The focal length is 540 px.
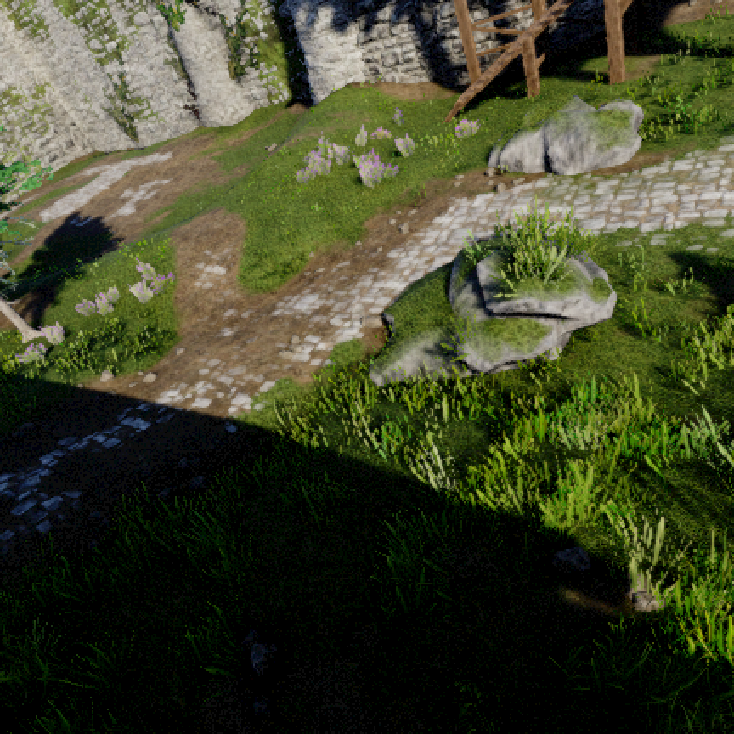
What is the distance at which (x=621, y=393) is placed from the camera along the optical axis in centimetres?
785

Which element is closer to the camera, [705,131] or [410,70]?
[705,131]

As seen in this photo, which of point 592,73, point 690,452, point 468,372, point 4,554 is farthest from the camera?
point 592,73

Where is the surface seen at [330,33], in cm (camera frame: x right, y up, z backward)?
(-158, 1377, -2190)

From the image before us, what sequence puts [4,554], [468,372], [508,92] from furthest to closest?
[508,92], [468,372], [4,554]

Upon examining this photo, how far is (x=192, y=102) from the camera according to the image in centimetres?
3173

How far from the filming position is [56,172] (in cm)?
3590

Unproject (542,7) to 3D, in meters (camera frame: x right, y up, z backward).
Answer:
(5.27, 11.01, -17.07)

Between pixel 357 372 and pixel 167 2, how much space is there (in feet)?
90.3

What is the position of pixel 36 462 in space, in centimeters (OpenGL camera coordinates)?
(-602, -175, -926)

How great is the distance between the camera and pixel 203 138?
96.2ft

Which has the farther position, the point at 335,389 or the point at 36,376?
the point at 36,376

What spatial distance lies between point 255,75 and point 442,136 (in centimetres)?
1652

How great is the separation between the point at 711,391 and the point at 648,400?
3.48 ft

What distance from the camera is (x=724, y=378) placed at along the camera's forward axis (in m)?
7.74

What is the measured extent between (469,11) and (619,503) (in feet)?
63.5

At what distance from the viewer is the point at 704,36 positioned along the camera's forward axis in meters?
16.1

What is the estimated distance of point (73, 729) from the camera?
497cm

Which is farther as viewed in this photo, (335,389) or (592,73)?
(592,73)

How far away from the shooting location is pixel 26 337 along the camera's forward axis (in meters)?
15.0

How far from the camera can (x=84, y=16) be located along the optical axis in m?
30.6

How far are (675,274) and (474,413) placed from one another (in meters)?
4.40

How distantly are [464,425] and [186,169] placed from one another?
79.9ft
